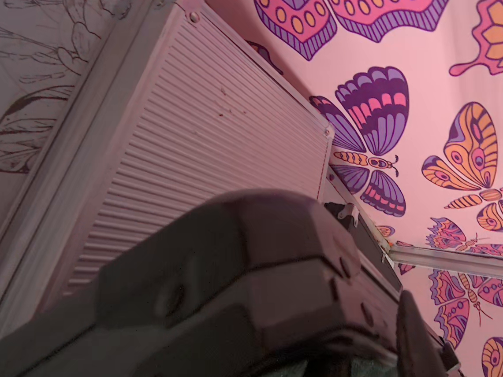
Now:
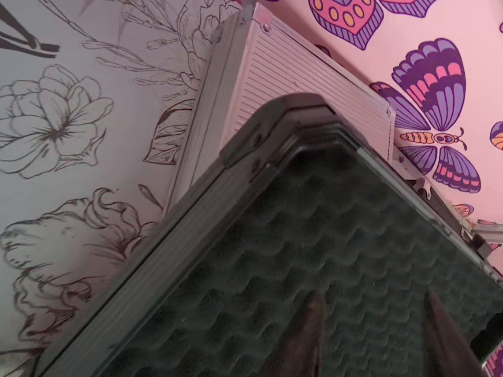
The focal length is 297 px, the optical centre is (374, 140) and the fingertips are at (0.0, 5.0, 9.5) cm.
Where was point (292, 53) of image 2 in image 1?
[223, 53]
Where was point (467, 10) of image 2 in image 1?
[422, 46]
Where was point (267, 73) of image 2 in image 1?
[186, 73]
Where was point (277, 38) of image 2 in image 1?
[206, 32]
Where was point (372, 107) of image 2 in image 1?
[310, 125]
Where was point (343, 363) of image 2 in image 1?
out of view
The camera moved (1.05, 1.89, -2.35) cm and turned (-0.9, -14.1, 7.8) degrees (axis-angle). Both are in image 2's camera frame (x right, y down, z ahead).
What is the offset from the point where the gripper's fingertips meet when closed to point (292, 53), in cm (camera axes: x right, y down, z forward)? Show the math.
In image 1: (223, 53)
Lens distortion: small, but non-square pixels can throw off triangulation
Depth ≈ 25.1 cm
Right of the camera ≈ -6.9 cm
Down from the camera ≈ -6.8 cm
Offset = (right, down, depth) - fingertips = (-6.9, -6.8, 25.1) - (0.0, 5.0, 9.5) = (-6.9, -11.8, 15.6) cm
Would closing now pinch that exact spot? no
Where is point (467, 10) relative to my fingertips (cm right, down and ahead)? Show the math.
In image 1: (422, 46)
Lens distortion: small
With the camera's turn undone = (422, 46) rotated by (0.9, 14.1, -7.8) degrees = (487, 23)
Parallax in x = 487 - 467 = 20 px
Pixels from centre = 487 - 374 = 113 px
Depth = (focal length * move right - pixels from centre * move ahead) / parallax = (297 * 1.05 - 113 * (-2.35)) / 20 = (311.85 - (-265.55)) / 20 = 577.4 / 20 = 28.9 cm
Right of the camera ≈ 9.1 cm
Down from the camera ≈ -11.8 cm
Offset = (right, down, depth) - fingertips = (9.1, -11.8, 28.9) - (0.0, 5.0, 9.5) = (9.1, -16.8, 19.4) cm
Would closing now pinch that exact spot? no
